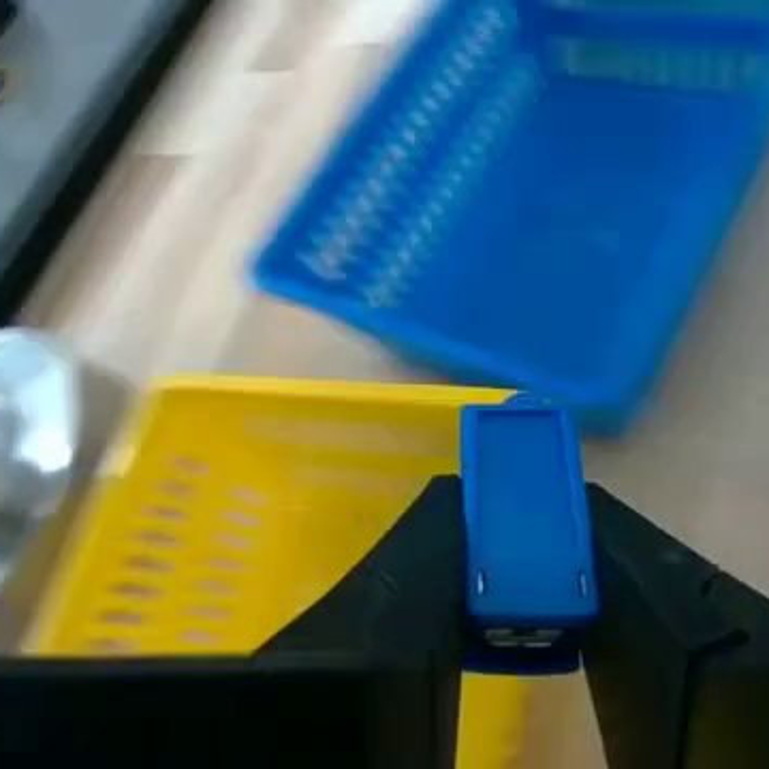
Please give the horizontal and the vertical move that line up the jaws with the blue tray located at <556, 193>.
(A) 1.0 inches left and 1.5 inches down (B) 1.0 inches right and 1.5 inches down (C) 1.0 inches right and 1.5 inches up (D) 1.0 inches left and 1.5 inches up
C
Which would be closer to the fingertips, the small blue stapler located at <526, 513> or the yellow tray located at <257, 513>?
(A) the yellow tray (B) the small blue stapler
B
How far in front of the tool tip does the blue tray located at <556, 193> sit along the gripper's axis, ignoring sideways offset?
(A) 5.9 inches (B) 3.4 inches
A
